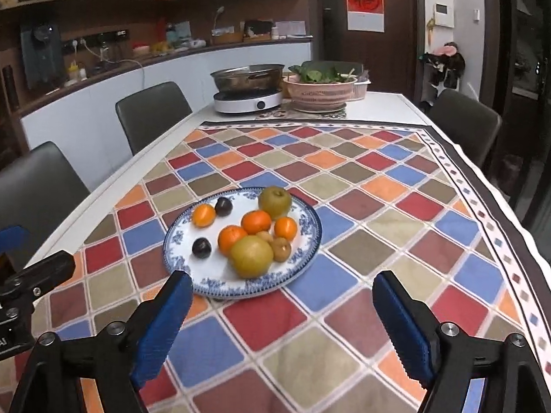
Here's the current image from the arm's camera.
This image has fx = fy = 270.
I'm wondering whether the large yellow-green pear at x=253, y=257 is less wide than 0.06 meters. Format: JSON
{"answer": true}

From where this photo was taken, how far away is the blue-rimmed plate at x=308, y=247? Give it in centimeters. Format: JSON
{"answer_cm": 33}

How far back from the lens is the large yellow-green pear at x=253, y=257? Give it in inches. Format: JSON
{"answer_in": 11}

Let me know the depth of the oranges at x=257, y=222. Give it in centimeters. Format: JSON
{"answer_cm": 35}

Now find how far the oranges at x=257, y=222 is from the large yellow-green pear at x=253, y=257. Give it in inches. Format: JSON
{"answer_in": 3}

